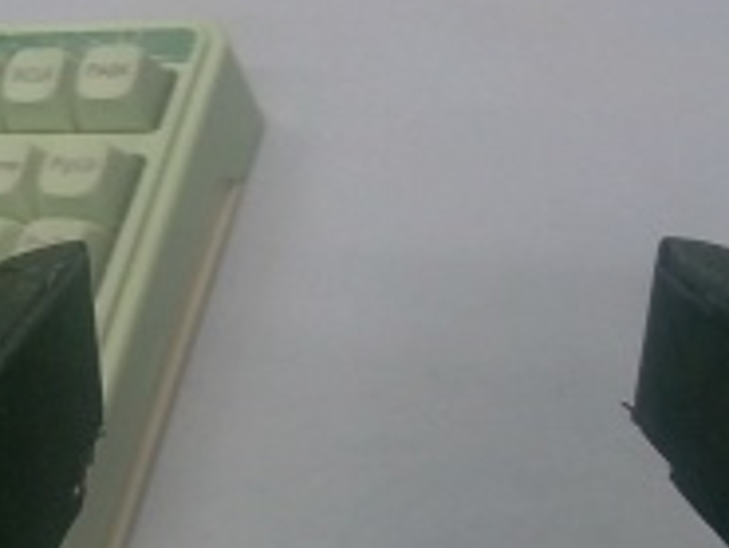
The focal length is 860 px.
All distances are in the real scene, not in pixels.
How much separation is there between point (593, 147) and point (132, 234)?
11.2 cm

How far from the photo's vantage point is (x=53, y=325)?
0.09 metres

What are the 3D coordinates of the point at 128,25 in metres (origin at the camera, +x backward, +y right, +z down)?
(-0.212, -0.059, -0.062)

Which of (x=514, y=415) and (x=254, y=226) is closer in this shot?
(x=514, y=415)

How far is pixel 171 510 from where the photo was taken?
0.17m

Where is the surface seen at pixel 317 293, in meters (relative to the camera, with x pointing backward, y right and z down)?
(-0.195, -0.011, 0.005)

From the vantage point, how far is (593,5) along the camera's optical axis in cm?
24.6

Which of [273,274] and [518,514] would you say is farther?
[273,274]

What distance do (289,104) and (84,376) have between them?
157 mm

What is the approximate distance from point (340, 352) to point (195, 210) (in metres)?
0.04

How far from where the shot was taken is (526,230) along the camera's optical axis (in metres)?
0.20

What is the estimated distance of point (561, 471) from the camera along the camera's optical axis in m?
0.16

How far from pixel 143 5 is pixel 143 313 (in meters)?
0.15

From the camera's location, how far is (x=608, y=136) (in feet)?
0.70

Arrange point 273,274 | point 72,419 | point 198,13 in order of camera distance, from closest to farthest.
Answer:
point 72,419 < point 273,274 < point 198,13

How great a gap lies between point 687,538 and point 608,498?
0.047 ft

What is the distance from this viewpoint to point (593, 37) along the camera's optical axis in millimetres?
238

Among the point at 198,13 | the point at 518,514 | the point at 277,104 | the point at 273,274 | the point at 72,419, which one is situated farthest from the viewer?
the point at 198,13

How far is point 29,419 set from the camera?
0.08m

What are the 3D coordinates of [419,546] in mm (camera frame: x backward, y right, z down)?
(-155, 10, 50)

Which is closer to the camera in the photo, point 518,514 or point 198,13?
point 518,514

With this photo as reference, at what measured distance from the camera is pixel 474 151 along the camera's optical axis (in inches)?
8.54

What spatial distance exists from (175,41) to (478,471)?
0.413 ft
